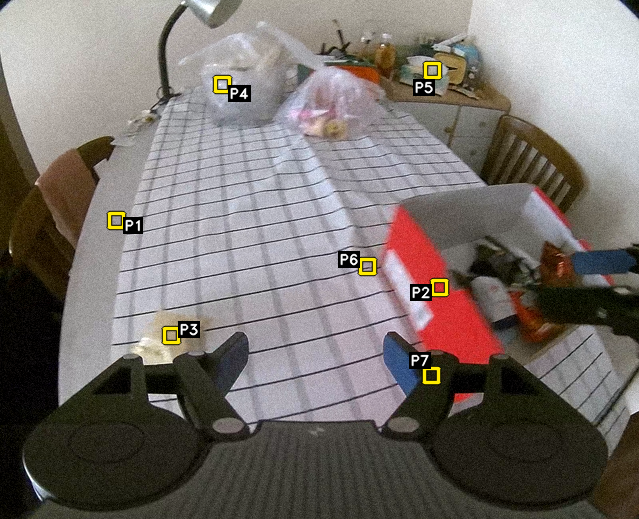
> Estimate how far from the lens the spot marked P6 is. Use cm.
From where the picture was taken, the spot marked P6 is about 38.5 cm away.
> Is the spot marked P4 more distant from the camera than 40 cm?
yes
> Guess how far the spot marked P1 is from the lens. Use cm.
From where the picture was taken, the spot marked P1 is about 42.6 cm away.
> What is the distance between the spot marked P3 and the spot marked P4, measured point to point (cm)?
The real-world distance between the spot marked P3 and the spot marked P4 is approximately 55.3 cm.
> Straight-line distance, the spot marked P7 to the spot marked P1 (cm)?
A straight line from the spot marked P7 to the spot marked P1 would be 52.5 cm long.
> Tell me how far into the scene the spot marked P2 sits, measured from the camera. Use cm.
Relative to the camera, the spot marked P2 sits at a depth of 27.1 cm.
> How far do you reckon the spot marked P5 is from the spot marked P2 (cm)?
As the crow flies, the spot marked P5 to the spot marked P2 is 89.8 cm.
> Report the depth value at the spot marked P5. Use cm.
The spot marked P5 appears at a camera distance of 79.3 cm.
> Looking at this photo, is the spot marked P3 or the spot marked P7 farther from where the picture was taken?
Of the pair the spot marked P3 and the spot marked P7, the one farther out is the spot marked P3.
